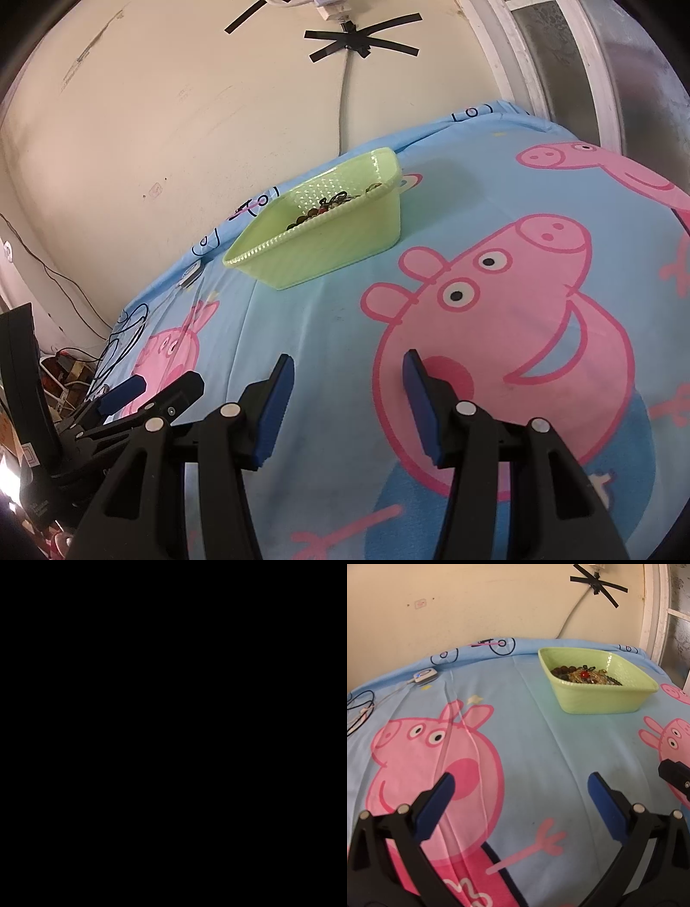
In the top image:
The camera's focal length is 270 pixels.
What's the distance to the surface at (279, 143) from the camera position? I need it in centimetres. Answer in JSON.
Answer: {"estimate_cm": 42.1}
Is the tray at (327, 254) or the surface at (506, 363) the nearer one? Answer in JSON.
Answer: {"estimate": "surface at (506, 363)"}
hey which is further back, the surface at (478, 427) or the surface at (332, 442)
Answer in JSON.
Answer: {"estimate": "surface at (332, 442)"}
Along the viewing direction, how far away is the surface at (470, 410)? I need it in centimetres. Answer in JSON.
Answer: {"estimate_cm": 7.4}
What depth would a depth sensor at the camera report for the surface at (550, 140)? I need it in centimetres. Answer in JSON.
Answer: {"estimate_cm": 22.0}
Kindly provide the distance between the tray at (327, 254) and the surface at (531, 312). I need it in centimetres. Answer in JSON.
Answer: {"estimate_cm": 14.8}
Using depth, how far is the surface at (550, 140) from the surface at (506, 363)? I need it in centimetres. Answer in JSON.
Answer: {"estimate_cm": 32.0}
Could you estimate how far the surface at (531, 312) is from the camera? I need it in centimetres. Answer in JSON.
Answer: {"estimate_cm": 10.9}
